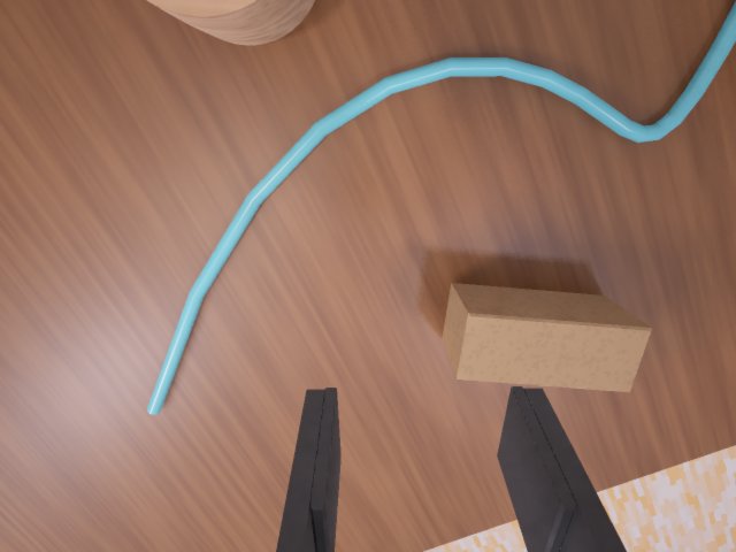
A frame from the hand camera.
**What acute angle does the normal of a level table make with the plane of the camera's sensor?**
About 71°.

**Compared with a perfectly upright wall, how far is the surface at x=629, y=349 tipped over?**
About 90°.

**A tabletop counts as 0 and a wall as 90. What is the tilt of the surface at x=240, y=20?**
About 89°.

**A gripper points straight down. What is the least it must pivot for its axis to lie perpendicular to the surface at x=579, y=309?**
About 90°.

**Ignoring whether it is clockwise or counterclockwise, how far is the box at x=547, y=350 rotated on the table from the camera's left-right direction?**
About 5°.

